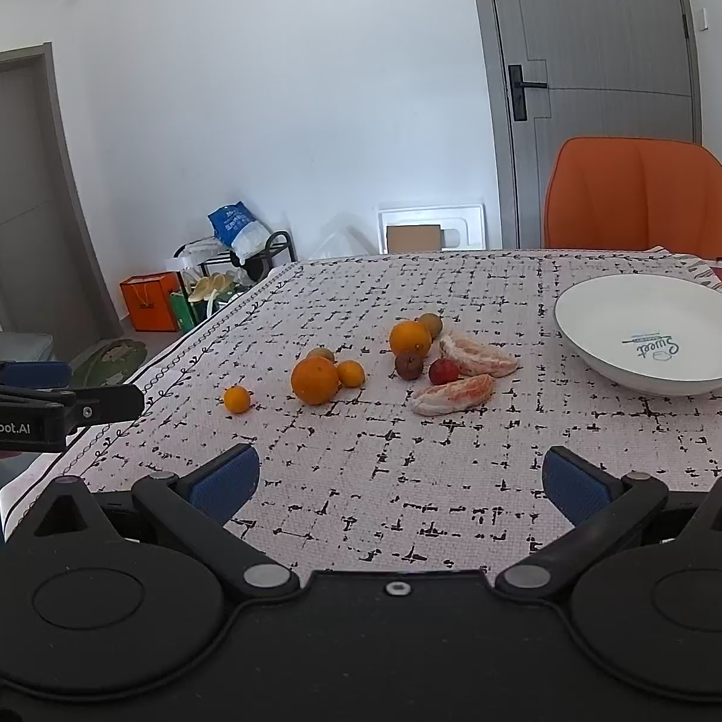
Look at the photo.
Operator: Could a parallel gripper set to 0.09 m close around the fruit at (314,380)?
Robot: yes
Operator: Distance of the fruit at (314,380) from the lens? I need it in metres. Leave out the unit.
Robot: 0.370
Operator: Find the depth of the plate at (654,334). I need it in metres. Leave out the unit.
Robot: 0.391
